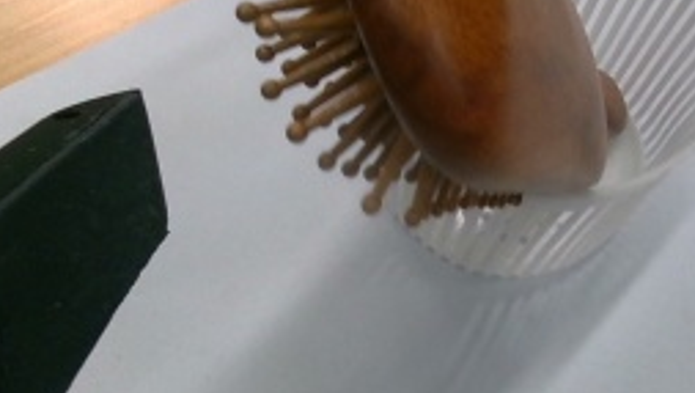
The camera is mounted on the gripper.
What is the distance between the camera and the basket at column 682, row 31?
~21.6 centimetres
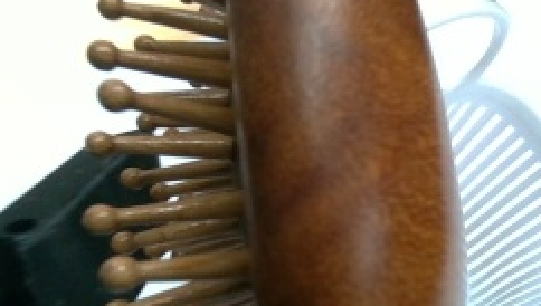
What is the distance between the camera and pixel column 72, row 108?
~25.7 centimetres
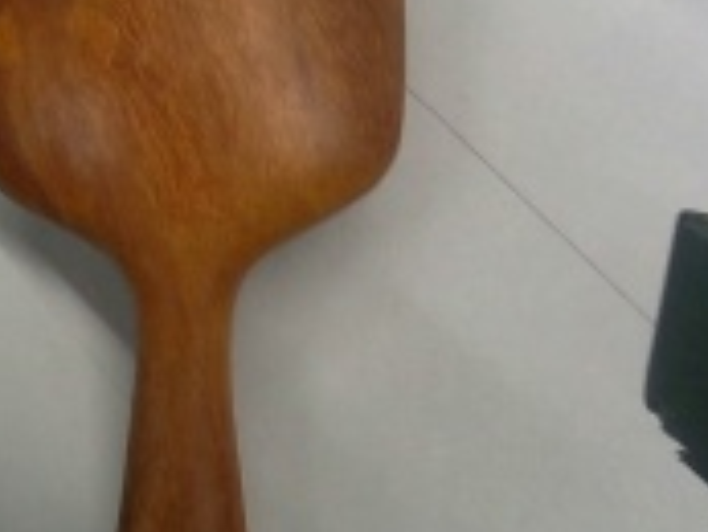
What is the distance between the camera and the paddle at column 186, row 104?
~15.3 centimetres
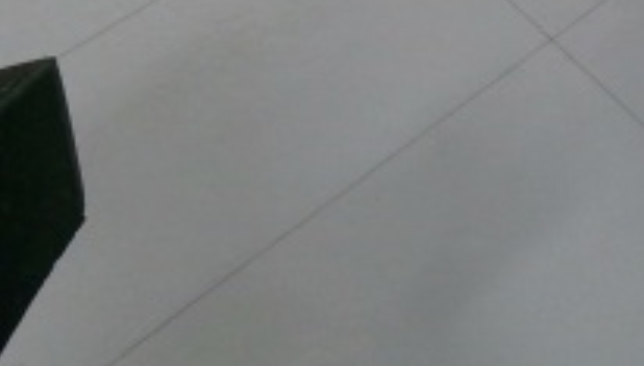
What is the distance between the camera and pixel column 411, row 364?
~17.7 centimetres
